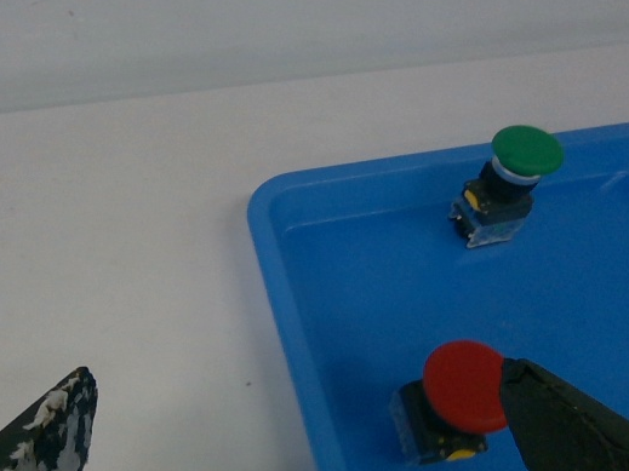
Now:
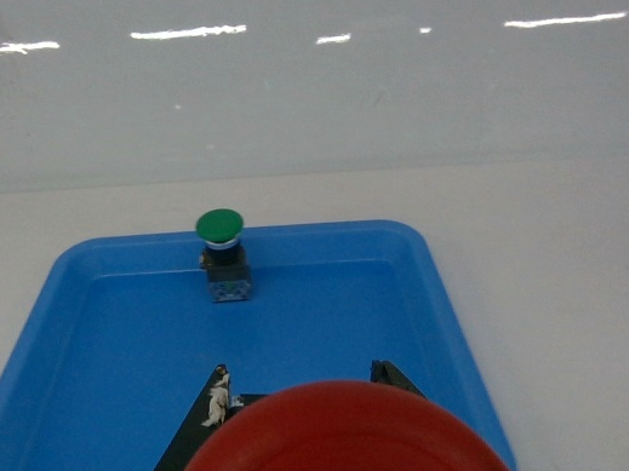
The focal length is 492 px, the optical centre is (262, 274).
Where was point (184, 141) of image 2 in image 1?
[302, 18]
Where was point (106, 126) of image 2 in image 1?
out of view
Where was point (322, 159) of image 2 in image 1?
[465, 41]
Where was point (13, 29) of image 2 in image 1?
out of view
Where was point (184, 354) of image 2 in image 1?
[480, 325]
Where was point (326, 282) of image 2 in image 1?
[582, 208]
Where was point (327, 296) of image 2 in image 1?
[594, 225]
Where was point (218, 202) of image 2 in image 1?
[375, 108]
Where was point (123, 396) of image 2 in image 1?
hidden
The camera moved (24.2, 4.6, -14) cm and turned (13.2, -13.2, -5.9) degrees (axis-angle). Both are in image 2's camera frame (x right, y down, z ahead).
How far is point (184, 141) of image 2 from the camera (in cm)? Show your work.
Match in image 1: (302, 18)
Lens distortion: small
With the camera's turn undone = (302, 18) rotated by (-13.2, 13.2, 5.9) degrees = (432, 151)
Disparity in x = 432 - 184 = 248 px
Pixels from centre = 432 - 262 = 170 px
Depth = (focal length * move right - pixels from centre * move ahead) / disparity = (492 * 24.2 - 170 * (-14)) / 248 = (11906.4 - (-2380)) / 248 = 14286.4 / 248 = 57.6 cm
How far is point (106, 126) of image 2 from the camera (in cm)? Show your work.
Match in image 1: out of view, so can't triangulate
Estimated depth ≈ 57.1 cm
